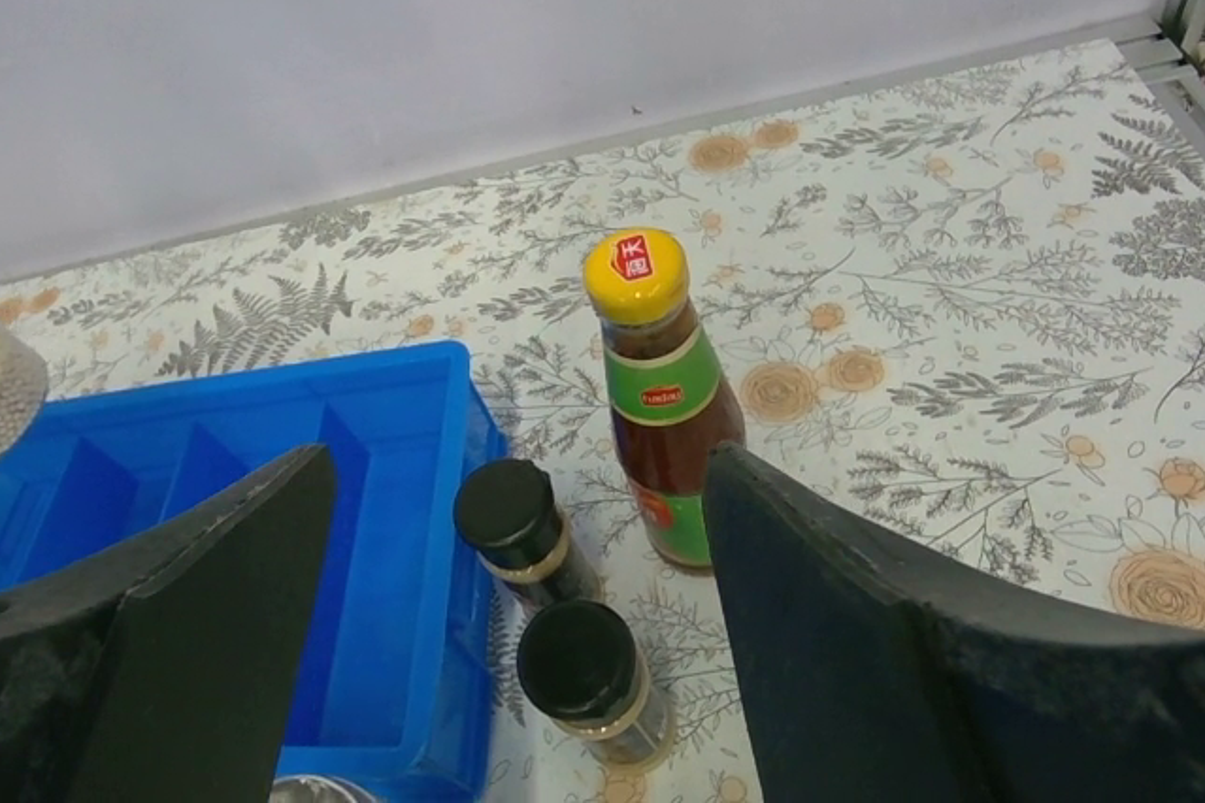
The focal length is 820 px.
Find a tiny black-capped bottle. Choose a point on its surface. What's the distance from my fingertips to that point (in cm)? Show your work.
Where the fingertips would meet: pixel (514, 460), depth ~ 14.9 cm
Tiny black-capped bottle: pixel (513, 524), depth ~ 31.1 cm
Forward = object depth - fingertip depth = 31.1 - 14.9 = 16.2 cm
Right of the fingertips ~ -0.1 cm
Down from the fingertips ~ 4.4 cm
Total distance = sqrt(forward**2 + right**2 + down**2) = sqrt(16.2**2 + (-0.1)**2 + 4.4**2) = 16.8 cm
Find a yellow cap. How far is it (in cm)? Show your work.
Position in the image: (636, 266)
Opposite edges: (583, 277), (687, 277)
Span in pixels = 687 - 583 = 104 px
Actual span ~ 3.2 cm
Distance from the camera = focal length * actual span / span in pixels = 820 * 3.2 / 104 = 25.2 cm
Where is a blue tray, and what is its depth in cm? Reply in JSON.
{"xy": [125, 455], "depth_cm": 49.6}
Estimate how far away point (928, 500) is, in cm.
37.7
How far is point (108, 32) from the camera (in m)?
0.57
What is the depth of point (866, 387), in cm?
42.1
